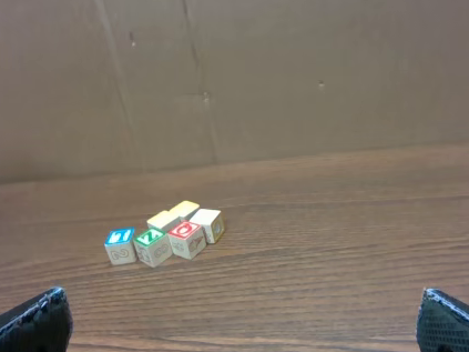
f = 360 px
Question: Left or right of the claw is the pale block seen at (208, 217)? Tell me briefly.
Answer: The pale block seen at (208, 217)? left.

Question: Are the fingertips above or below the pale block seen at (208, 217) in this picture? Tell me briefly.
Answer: In the picture, the fingertips are below the pale block seen at (208, 217).

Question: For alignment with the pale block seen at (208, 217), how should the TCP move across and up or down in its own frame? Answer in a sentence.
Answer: The in-plane displacement from the gripper axis to the pale block seen at (208, 217) amounts to 0.042 m to the left and 0.155 m down.

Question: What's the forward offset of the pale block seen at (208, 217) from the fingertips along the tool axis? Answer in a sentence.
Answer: The pale block seen at (208, 217) is 0.305 m ahead.

